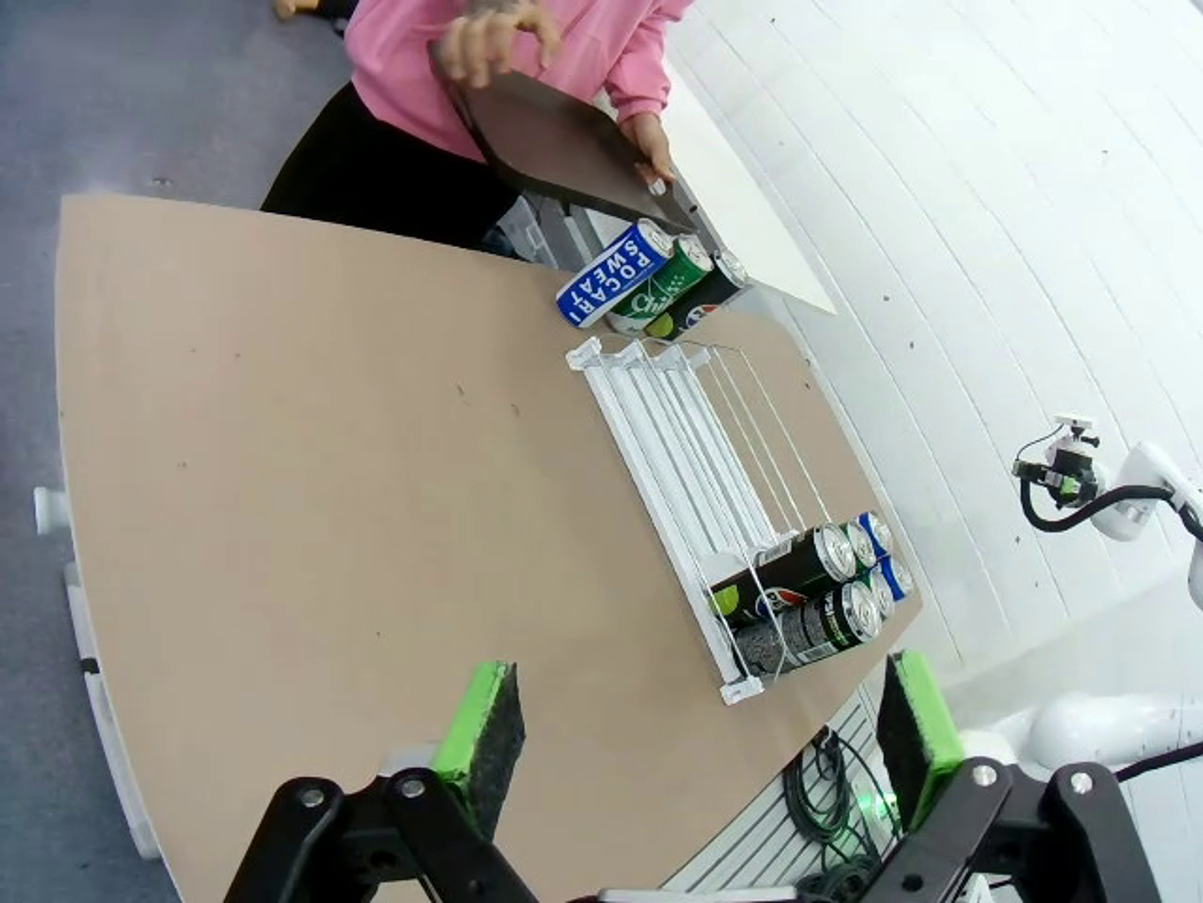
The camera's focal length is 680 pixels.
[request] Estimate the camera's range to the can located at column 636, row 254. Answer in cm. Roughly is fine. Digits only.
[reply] 66
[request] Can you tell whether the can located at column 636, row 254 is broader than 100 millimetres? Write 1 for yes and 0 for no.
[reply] 0
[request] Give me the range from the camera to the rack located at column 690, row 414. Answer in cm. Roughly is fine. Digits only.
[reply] 81
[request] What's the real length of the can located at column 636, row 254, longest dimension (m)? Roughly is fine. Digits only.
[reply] 0.14
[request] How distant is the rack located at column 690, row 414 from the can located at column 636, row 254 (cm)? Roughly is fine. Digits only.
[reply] 22
